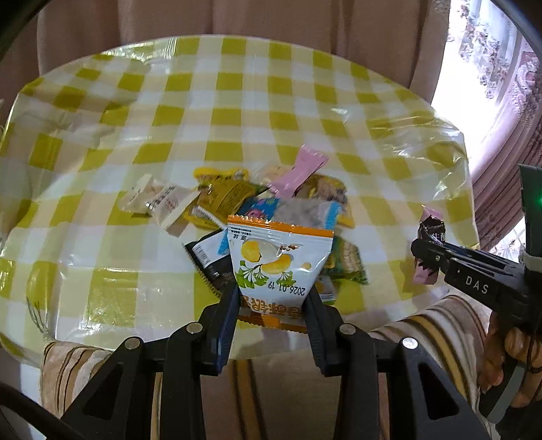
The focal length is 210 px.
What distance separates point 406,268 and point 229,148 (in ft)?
1.034

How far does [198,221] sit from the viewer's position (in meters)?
0.218

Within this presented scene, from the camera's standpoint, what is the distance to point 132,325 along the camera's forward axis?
0.144 metres

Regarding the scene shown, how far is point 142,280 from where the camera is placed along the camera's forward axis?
172 millimetres

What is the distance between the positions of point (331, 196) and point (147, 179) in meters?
0.235

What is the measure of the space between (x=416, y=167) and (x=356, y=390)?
451mm

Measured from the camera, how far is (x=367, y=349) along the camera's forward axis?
2.37 inches

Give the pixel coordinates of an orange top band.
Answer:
(280, 226)

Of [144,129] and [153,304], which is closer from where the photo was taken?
[153,304]

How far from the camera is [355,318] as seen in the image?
191mm

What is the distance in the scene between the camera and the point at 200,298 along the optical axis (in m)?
0.177

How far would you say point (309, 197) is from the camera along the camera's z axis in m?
0.254

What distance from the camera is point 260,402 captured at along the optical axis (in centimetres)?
9.0

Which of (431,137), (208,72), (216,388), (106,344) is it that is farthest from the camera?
(208,72)

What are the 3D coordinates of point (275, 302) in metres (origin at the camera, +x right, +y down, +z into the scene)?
(0.002, 0.040, 0.099)

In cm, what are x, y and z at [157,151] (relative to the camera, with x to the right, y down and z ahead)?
(-17.8, -11.1, 29.3)

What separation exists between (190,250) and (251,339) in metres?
0.099

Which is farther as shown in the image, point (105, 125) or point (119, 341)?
point (105, 125)
